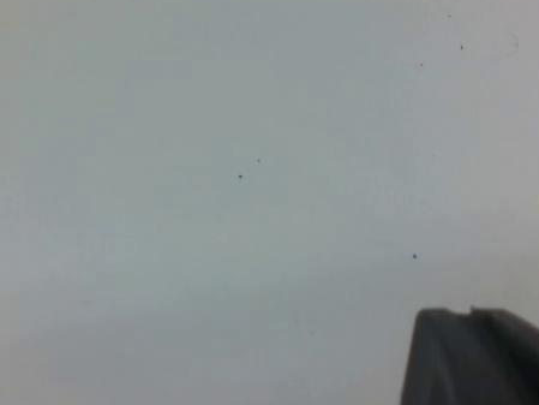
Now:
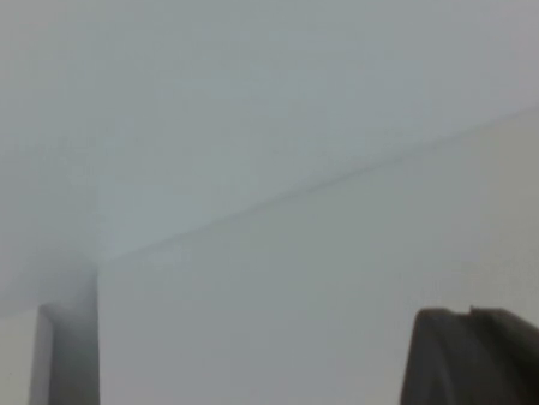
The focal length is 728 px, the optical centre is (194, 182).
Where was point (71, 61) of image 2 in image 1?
out of view
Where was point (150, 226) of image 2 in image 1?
out of view
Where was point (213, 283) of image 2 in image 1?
[17, 35]
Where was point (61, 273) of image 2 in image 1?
out of view
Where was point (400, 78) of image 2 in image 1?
out of view
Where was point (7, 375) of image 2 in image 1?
out of view
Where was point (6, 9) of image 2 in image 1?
out of view
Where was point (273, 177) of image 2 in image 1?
out of view
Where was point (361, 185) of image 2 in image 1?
out of view
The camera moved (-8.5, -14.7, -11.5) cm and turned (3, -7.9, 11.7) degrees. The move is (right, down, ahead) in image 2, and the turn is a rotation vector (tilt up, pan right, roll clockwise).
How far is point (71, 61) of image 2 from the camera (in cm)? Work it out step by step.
In image 1: out of view, so can't triangulate
Depth by eye ≈ 58.5 cm
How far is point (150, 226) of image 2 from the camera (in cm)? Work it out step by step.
In image 1: out of view, so can't triangulate
Depth by eye ≈ 69.9 cm
